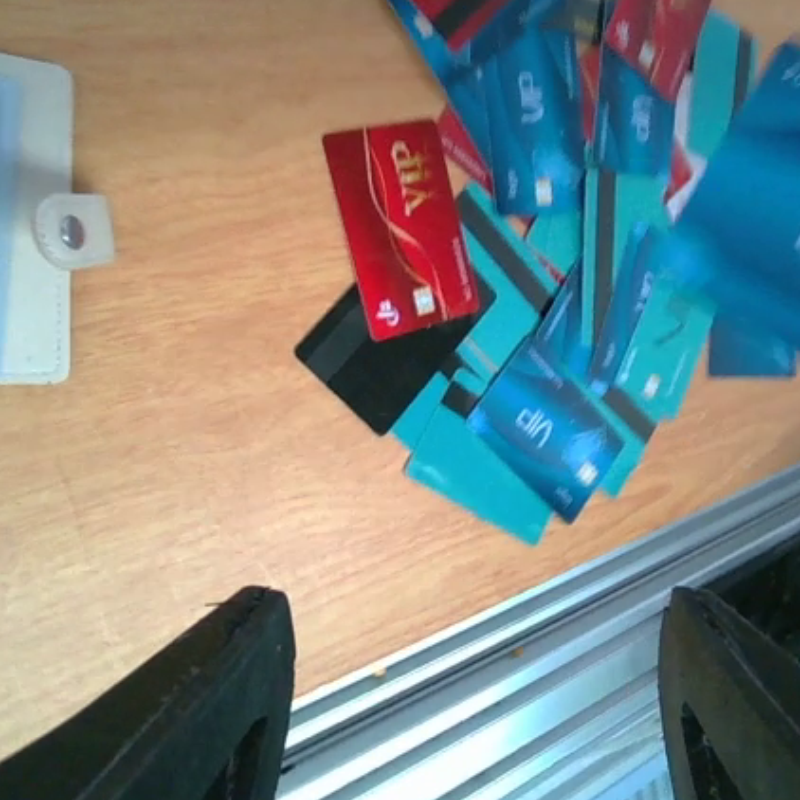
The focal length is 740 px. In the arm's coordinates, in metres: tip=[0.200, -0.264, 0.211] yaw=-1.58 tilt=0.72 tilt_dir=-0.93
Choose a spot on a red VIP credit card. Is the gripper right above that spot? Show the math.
Red VIP credit card: at (387, 169)
Where the gripper would land: (150, 439)
Error right in the image ≈ 0.092 m
Error up in the image ≈ 0.107 m
Image right, in the arm's axes = (cos(yaw), sin(yaw)) = (cos(-1.58), sin(-1.58)) = (-0.009, -1.000)
Image up, in the arm's axes = (-sin(yaw), cos(yaw)) = (1.000, -0.009)
Move = error right × image right + error up × image up = 0.092 × (-0.009, -1.000) + 0.107 × (1.000, -0.009) = (0.106, -0.093) m
New position = tip + move = (0.200, -0.264) + (0.106, -0.093) = (0.306, -0.357) m
Distance to move = √(0.106² + (-0.093)²) = 0.141 m
Lined up (within 0.02 m)? 0.141 ≥ 0.02, so no
